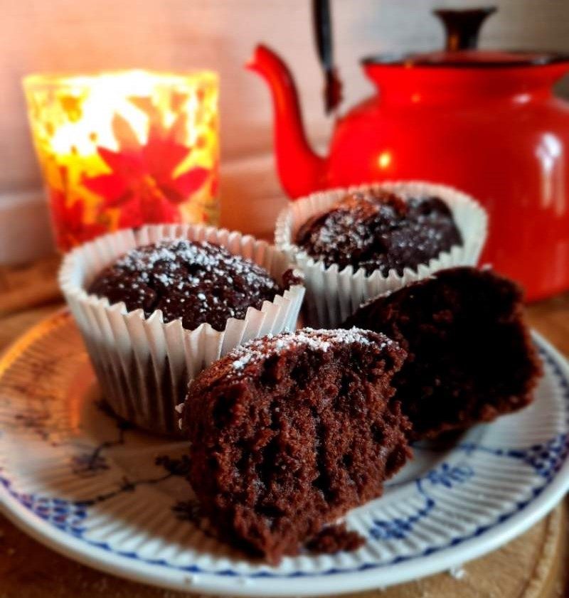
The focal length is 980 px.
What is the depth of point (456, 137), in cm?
34.1
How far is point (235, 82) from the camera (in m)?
0.44
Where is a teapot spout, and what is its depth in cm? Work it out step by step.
Pixel: (289, 127)
Endpoints: (264, 46), (307, 193)
Span in the image = sqrt((307 - 264)^2 + (193 - 46)^2) = 153 px
Actual span ≈ 5.9 cm
Distance = focal length * actual span / span in the image = 980 * 5.9 / 153 = 37.8 cm
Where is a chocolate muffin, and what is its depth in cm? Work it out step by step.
Pixel: (294, 435)
Endpoints: (210, 520), (385, 337)
Span in the image = sqrt((385 - 210)^2 + (520 - 337)^2) = 253 px
Actual span ≈ 6.5 cm
Distance = focal length * actual span / span in the image = 980 * 6.5 / 253 = 25.2 cm
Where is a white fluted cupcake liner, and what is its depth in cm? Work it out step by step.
Pixel: (157, 344)
Endpoints: (89, 353), (289, 267)
Span in the image = sqrt((289 - 89)^2 + (353 - 267)^2) = 218 px
Actual span ≈ 6.3 cm
Distance = focal length * actual span / span in the image = 980 * 6.3 / 218 = 28.3 cm
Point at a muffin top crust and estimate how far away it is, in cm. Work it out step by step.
Pixel: (186, 283)
Endpoints: (95, 277), (293, 283)
Span in the image = sqrt((293 - 95)^2 + (283 - 277)^2) = 198 px
Actual span ≈ 5.9 cm
Distance = focal length * actual span / span in the image = 980 * 5.9 / 198 = 29.2 cm
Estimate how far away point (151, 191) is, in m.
0.37
